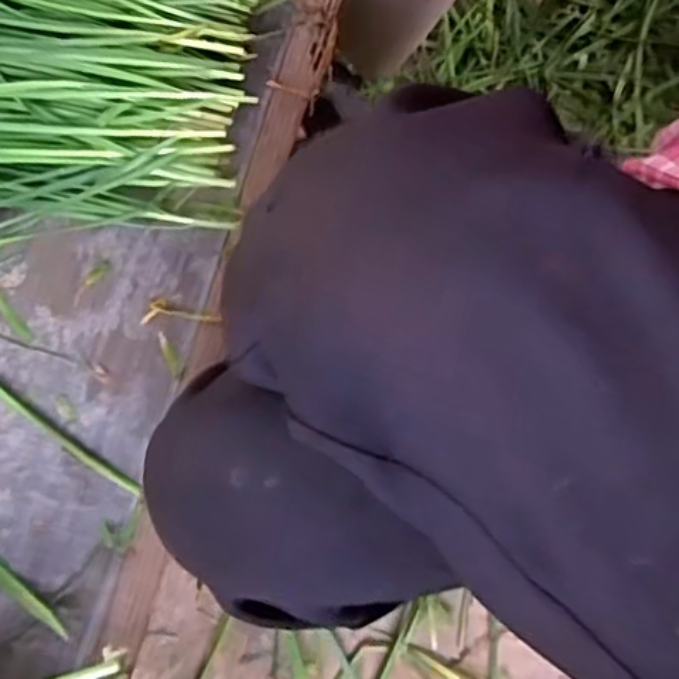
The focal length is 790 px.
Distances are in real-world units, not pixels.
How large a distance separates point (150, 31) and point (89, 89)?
0.05m

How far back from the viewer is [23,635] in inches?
15.29

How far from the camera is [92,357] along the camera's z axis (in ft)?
1.34

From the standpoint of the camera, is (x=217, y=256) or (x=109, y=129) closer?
(x=109, y=129)

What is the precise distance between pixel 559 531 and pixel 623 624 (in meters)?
0.03

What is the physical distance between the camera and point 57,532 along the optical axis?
39.7 centimetres

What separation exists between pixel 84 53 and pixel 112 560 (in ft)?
0.85

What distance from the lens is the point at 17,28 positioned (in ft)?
1.28

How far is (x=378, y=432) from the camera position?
10.01 inches

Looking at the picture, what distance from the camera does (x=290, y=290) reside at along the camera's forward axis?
0.831ft

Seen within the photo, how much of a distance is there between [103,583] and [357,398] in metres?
0.22

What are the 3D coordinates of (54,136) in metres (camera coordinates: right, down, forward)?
(-0.151, -0.106, 0.389)

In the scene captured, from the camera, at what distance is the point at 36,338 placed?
1.321 feet

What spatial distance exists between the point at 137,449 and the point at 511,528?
21.0 centimetres

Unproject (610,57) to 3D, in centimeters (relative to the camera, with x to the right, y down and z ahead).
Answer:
(26.1, -28.0, 79.2)

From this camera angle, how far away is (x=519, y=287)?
0.22 m

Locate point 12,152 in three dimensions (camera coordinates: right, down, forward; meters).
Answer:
(-0.177, -0.099, 0.394)

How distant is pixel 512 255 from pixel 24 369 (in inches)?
10.97

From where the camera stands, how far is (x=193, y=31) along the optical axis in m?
0.40
